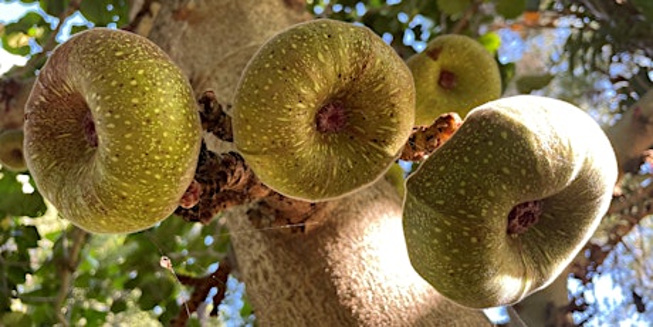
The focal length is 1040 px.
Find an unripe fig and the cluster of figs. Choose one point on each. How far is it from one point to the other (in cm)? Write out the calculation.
Unripe fig: pixel (508, 201), depth ≈ 20.4 cm
Cluster of figs: pixel (334, 147), depth ≈ 21.8 cm
Difference in the image plane ≈ 3.6 cm
Depth difference = 21.8 - 20.4 = 1.4 cm
Total distance = √(difference in the image plane² + depth difference²) = √(3.6² + 1.4²) = 3.9 cm
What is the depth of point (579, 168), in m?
0.21
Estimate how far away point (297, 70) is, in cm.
20.4
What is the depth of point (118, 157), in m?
0.20
